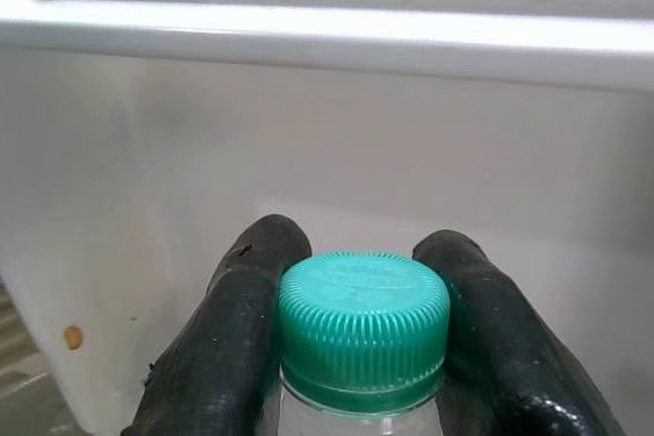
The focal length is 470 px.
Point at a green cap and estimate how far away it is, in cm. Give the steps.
Pixel: (365, 315)
Endpoints: (281, 332), (446, 332)
Apparent size = 446 - 281 = 165 px
True size ≈ 2.5 cm
Distance from the camera = focal length · true size / apparent size = 470 · 2.5 / 165 = 7.1 cm
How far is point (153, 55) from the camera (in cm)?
13.9
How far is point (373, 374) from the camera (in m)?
0.067
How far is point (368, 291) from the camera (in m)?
0.073
